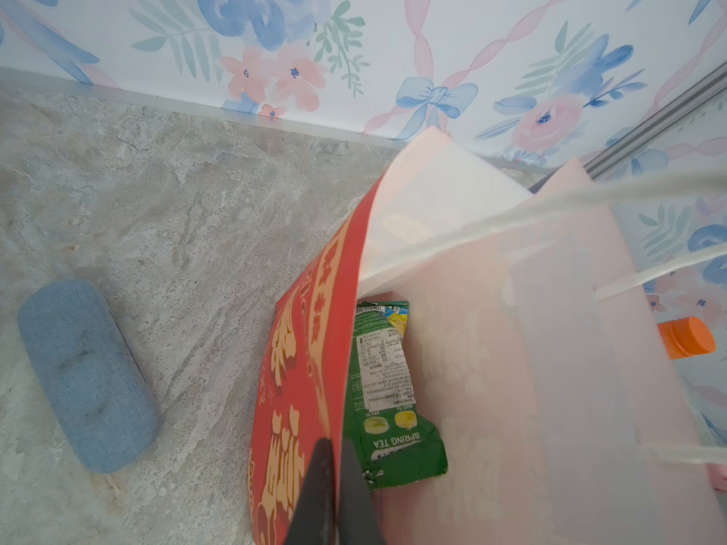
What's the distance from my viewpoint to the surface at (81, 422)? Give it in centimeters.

21.5

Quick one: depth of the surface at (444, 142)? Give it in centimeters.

14.4

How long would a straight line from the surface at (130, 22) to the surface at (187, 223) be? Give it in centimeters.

22.6

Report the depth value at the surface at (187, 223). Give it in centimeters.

34.4

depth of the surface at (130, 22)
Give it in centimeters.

33.7

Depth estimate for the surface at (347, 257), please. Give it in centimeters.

9.6

